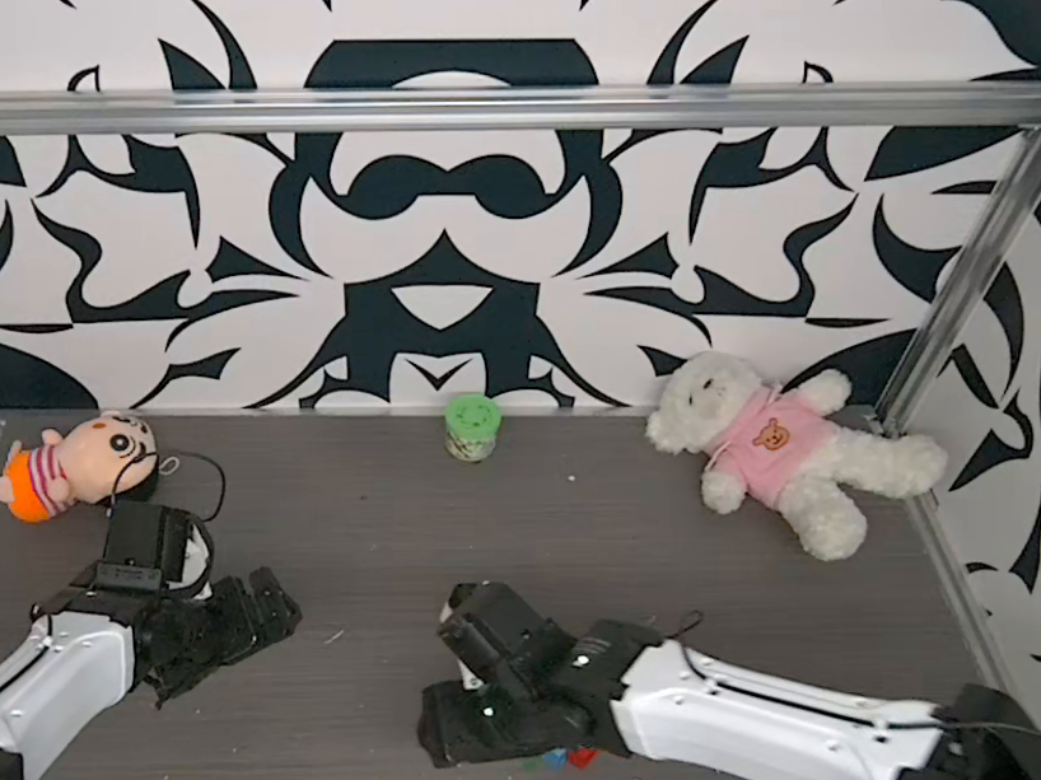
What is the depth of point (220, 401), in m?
1.252
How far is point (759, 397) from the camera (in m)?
1.120
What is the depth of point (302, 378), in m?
1.232
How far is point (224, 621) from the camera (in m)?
0.828
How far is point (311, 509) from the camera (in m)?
1.259
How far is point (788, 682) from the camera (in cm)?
55.6
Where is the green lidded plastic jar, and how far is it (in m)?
(472, 419), 1.155 m
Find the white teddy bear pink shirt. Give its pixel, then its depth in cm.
(778, 448), 108.5 cm
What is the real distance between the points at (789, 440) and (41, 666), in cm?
84.5
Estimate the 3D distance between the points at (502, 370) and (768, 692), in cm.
73.0
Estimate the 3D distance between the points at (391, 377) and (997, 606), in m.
0.752
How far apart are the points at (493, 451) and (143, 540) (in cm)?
55.0
